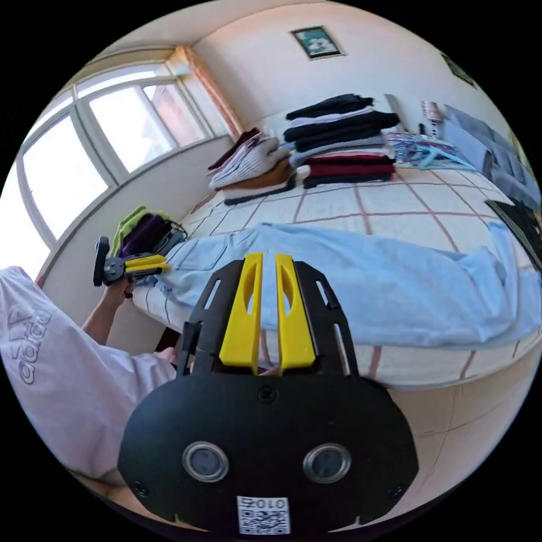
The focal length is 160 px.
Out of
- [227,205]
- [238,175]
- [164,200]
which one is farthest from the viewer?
[164,200]

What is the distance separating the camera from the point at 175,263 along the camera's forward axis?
1.549 ft

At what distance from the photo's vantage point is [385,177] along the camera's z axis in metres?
0.41

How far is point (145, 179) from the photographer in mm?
869

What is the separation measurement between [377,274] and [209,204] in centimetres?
113.7

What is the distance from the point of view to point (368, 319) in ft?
0.67

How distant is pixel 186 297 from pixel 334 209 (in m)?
0.49

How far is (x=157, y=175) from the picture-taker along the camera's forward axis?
3.111 feet

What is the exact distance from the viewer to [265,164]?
565 millimetres

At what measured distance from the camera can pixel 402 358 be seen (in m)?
0.18

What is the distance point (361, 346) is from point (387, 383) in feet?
0.30

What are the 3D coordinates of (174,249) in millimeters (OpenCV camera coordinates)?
(-383, -110, 544)

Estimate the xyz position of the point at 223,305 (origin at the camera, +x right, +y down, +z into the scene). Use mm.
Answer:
(-26, 15, 80)

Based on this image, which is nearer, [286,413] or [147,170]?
[286,413]

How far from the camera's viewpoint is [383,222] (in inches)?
12.26

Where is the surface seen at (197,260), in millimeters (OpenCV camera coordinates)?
(-230, -53, 458)

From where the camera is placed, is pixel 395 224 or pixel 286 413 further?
pixel 395 224

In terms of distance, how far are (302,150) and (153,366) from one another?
80.1cm

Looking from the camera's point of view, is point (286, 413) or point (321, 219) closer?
point (286, 413)

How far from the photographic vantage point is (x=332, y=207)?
429 millimetres

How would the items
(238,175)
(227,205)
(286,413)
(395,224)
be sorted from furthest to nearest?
1. (227,205)
2. (238,175)
3. (395,224)
4. (286,413)

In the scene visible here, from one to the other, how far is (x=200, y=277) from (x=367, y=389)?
44.1 cm

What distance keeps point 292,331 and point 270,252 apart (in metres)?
0.30
